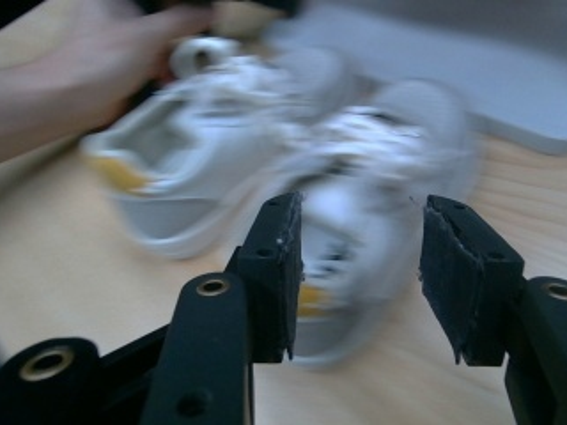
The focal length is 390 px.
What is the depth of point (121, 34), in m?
0.245
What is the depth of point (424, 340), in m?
0.170
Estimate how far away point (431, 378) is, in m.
0.162
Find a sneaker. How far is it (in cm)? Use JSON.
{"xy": [178, 158], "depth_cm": 18.5}
